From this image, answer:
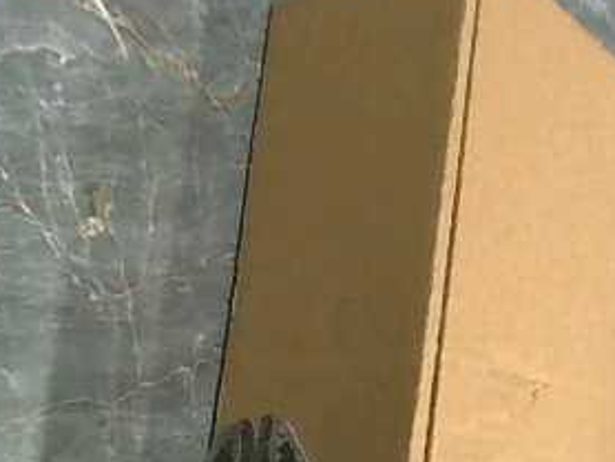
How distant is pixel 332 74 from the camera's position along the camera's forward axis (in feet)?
0.705

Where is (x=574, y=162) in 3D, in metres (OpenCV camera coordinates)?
(0.068, -0.017, 0.227)

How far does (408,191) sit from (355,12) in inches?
1.98

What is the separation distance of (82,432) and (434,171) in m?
0.095

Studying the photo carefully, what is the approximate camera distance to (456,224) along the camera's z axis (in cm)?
18.7

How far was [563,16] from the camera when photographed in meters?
0.223

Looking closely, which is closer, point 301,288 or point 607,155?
point 301,288

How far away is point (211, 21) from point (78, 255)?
7.0 cm

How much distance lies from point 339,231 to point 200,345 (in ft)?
0.147

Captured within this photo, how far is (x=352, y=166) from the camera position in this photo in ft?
0.668

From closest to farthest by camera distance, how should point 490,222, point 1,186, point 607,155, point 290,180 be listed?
point 1,186 < point 490,222 < point 290,180 < point 607,155

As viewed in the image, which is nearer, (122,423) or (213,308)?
(122,423)

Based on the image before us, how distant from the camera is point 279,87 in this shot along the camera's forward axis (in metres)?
0.226

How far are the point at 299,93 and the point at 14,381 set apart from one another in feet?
0.325

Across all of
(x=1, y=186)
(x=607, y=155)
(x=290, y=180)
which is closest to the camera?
(x=1, y=186)

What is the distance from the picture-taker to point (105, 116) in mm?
193

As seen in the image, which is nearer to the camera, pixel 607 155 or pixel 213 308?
pixel 213 308

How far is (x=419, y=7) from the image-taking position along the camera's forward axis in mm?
202

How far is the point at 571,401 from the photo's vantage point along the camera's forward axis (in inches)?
8.92

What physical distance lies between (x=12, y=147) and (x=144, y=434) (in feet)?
0.234

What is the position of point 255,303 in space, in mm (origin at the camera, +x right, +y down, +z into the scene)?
(-13, 18, 215)

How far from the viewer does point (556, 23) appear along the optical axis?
0.221m

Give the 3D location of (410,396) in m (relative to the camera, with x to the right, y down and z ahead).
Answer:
(0.021, 0.034, 0.178)
